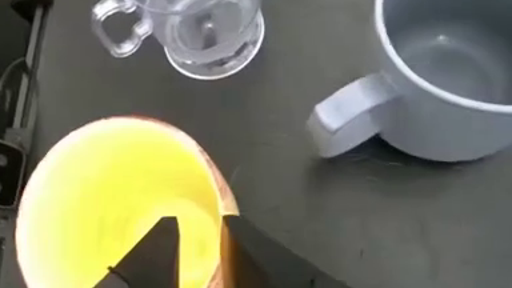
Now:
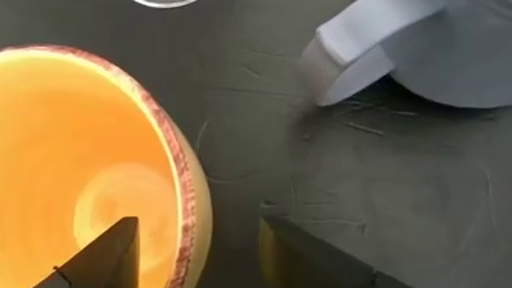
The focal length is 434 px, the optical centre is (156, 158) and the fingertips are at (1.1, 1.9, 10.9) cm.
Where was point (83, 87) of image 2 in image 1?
[160, 143]
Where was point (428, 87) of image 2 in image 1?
[408, 144]
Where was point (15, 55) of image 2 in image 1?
[109, 123]
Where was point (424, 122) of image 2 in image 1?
[409, 171]
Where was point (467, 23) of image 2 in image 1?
[415, 106]
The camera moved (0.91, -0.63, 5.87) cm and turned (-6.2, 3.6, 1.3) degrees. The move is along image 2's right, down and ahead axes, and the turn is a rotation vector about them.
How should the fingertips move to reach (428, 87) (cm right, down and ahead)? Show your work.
Same point in image 1: (408, 144)
Lens distortion: small
With the camera's turn undone = (408, 144) rotated by (6.2, -3.6, -1.3) degrees = (374, 93)
Disparity in x = 374 - 428 = -54 px
Pixels from centre = 374 - 156 = 218 px
Depth = (focal length * move right - pixels from centre * move ahead) / disparity = (434 * 0.91 - 218 * 5.87) / (-54) = (394.94 - 1279.66) / (-54) = -884.72 / (-54) = 16.4 cm
Right of the camera = (x - centre x) * depth / focal length = (428 - 156) * 16.4 / 434 = 10.3 cm
Down from the camera = (y - centre y) * depth / focal length = (87 - 158) * 16.4 / 434 = -2.7 cm
Offset = (right, down, depth) - fingertips = (10.3, -2.7, 16.4) - (1.1, 1.9, 10.9) = (9.2, -4.6, 5.5) cm
Is that point where the fingertips would close? no
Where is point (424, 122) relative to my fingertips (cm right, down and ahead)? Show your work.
Same point in image 1: (409, 171)
Lens distortion: small
With the camera's turn undone = (409, 171) rotated by (6.2, -3.6, -1.3) degrees = (374, 119)
Disparity in x = 374 - 424 = -50 px
Pixels from centre = 374 - 156 = 218 px
Depth = (focal length * move right - pixels from centre * move ahead) / disparity = (434 * 0.91 - 218 * 5.87) / (-50) = (394.94 - 1279.66) / (-50) = -884.72 / (-50) = 17.7 cm
Right of the camera = (x - centre x) * depth / focal length = (424 - 156) * 17.7 / 434 = 10.9 cm
Down from the camera = (y - centre y) * depth / focal length = (122 - 158) * 17.7 / 434 = -1.5 cm
Offset = (right, down, depth) - fingertips = (10.9, -1.5, 17.7) - (1.1, 1.9, 10.9) = (9.8, -3.4, 6.8) cm
Is that point where the fingertips would close? no
